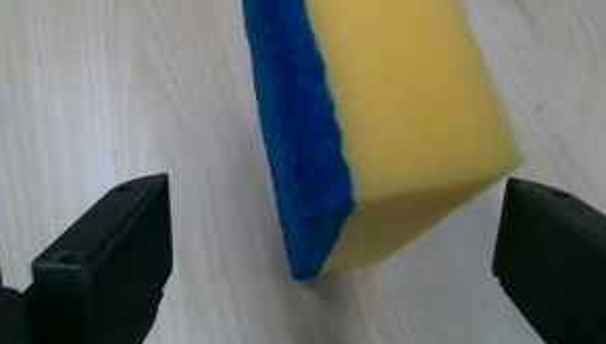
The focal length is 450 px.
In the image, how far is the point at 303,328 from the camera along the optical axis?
164 millimetres

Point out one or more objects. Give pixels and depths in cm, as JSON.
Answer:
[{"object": "sponge", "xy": [380, 82], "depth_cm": 7.0}]

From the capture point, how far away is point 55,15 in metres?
0.202

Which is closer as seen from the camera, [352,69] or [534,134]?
[352,69]

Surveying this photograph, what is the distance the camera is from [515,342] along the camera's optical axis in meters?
0.163

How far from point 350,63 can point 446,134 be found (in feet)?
0.060

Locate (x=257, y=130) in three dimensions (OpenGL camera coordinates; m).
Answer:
(-0.019, 0.017, -0.186)

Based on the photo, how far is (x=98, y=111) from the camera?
0.188m

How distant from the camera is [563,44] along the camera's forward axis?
0.652ft

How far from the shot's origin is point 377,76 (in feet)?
0.232

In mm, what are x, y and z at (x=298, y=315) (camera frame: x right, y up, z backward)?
(-2, -52, -165)

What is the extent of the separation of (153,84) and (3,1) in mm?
87

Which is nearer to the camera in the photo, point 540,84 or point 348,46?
point 348,46

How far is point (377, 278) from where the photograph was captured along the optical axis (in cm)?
16.9

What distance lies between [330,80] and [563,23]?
0.179 m

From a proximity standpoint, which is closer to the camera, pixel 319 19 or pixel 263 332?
pixel 319 19

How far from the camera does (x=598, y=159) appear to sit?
183 mm

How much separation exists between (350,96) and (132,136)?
13.9 centimetres
